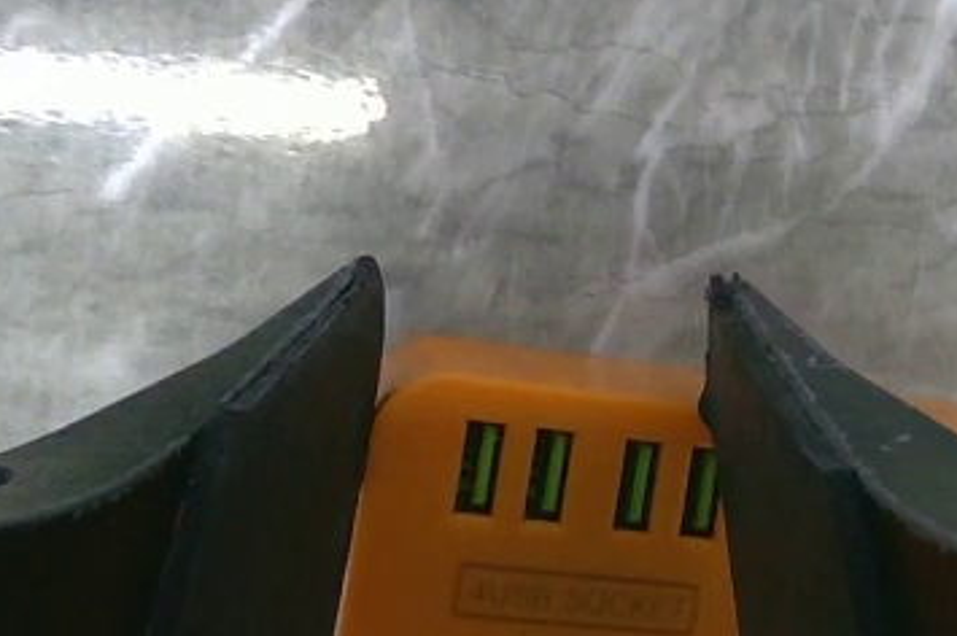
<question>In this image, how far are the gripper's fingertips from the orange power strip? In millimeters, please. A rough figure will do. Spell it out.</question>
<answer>forty millimetres</answer>
